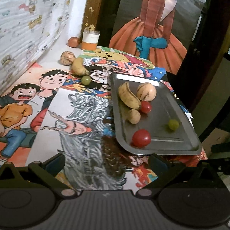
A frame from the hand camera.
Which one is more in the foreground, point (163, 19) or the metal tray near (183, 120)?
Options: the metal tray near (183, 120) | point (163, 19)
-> the metal tray near (183, 120)
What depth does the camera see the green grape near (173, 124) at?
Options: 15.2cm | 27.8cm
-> 27.8cm
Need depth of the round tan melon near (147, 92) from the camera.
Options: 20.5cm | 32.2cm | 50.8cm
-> 32.2cm
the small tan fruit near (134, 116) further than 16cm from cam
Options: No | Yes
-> Yes
